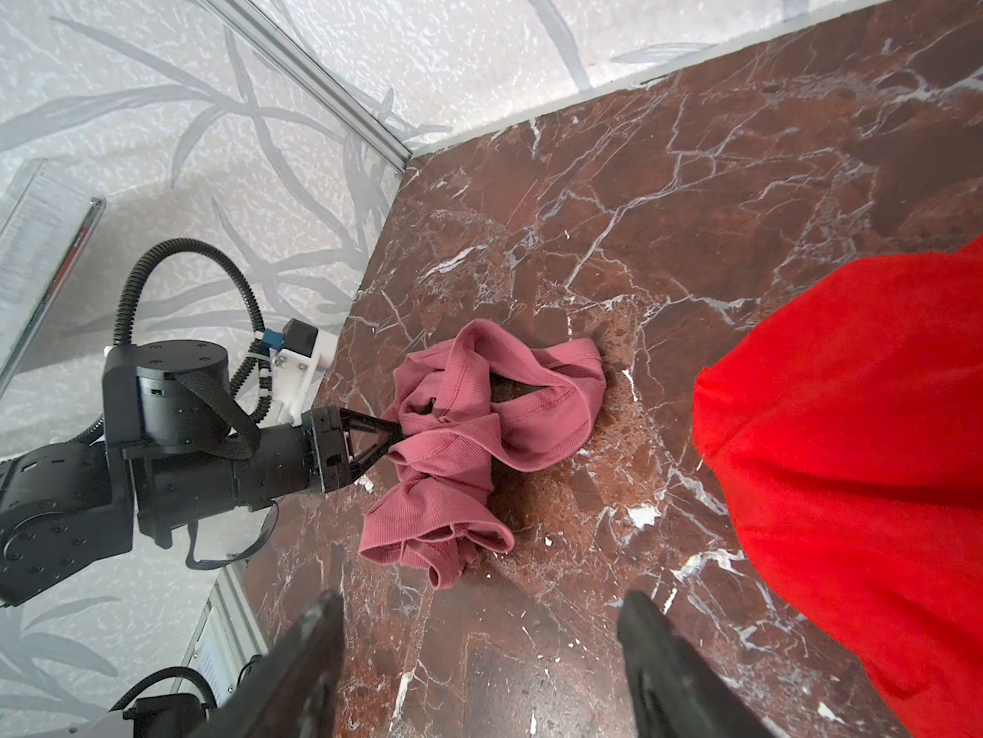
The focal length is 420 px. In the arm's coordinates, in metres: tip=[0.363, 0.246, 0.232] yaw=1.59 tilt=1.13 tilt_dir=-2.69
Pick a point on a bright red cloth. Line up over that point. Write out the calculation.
Bright red cloth: pixel (891, 448)
Spot straight below the gripper: (724, 609)
Gap right in the image ≈ 0.092 m
Gap up in the image ≈ 0.050 m
Image right, in the arm's axes = (cos(yaw), sin(yaw)) = (cos(1.59), sin(1.59)) = (-0.019, 1.000)
Image up, in the arm's axes = (-sin(yaw), cos(yaw)) = (-1.000, -0.019)
Move = gap right · image right + gap up · image up = 0.092 · (-0.019, 1.000) + 0.050 · (-1.000, -0.019) = (-0.052, 0.091) m
Goal = tip + move = (0.363, 0.246) + (-0.052, 0.091) = (0.311, 0.337) m
Distance to move = √((-0.052)² + 0.091²) = 0.105 m
Lined up to begin with (within 0.02 m)? 0.105 ≥ 0.02, so no
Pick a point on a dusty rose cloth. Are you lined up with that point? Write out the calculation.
Dusty rose cloth: pixel (477, 435)
Spot straight below the gripper: (724, 609)
Gap right in the image ≈ -0.139 m
Gap up in the image ≈ 0.118 m
Image right, in the arm's axes = (cos(yaw), sin(yaw)) = (cos(1.59), sin(1.59)) = (-0.019, 1.000)
Image up, in the arm's axes = (-sin(yaw), cos(yaw)) = (-1.000, -0.019)
Move = gap right · image right + gap up · image up = -0.139 · (-0.019, 1.000) + 0.118 · (-1.000, -0.019) = (-0.115, -0.141) m
Goal = tip + move = (0.363, 0.246) + (-0.115, -0.141) = (0.248, 0.105) m
Distance to move = √((-0.115)² + (-0.141)²) = 0.182 m
Lined up (within 0.02 m)? 0.182 ≥ 0.02, so no
